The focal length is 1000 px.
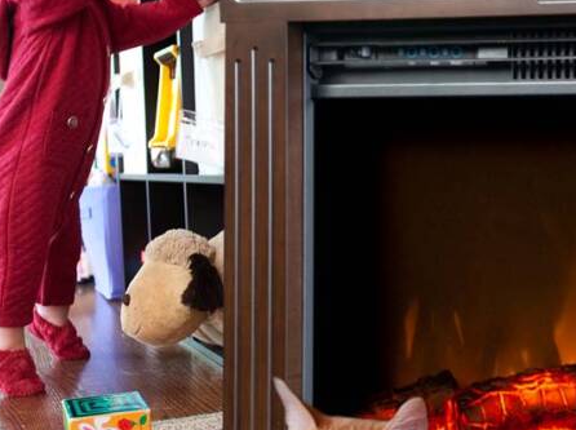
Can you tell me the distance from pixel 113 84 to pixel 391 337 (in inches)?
104

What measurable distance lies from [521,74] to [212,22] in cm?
135

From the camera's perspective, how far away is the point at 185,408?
7.04ft

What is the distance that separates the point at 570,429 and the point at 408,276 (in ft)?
1.02

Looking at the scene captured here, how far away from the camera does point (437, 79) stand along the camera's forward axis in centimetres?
124

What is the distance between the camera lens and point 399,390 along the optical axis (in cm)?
141

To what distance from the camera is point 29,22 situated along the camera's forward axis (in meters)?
2.42

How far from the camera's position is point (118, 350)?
2.79 m

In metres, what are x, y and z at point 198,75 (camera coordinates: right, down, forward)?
(-0.22, -0.35, 2.58)

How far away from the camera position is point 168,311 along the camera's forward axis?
2352 mm

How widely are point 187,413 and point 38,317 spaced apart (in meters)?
0.85

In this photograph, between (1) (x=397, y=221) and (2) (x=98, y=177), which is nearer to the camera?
(1) (x=397, y=221)

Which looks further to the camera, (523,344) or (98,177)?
(98,177)

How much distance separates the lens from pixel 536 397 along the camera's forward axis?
1345 mm

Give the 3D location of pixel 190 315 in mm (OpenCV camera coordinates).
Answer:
(-227, 237, 2353)

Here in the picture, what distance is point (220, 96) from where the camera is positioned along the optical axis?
7.93 feet

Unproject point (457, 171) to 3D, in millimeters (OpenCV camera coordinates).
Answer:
(244, -63, 1426)

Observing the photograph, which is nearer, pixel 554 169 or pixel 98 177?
pixel 554 169

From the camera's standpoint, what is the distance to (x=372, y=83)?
1.27 metres

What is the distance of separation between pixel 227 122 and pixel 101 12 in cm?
138

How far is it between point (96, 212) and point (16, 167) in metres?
1.16
